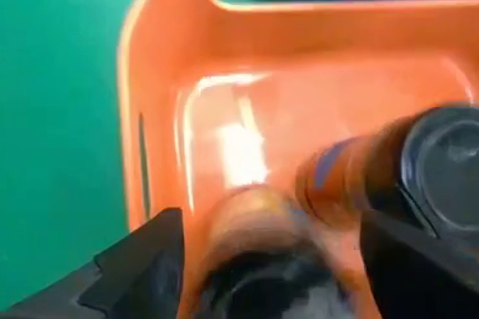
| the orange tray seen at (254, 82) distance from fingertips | 5.0 inches |
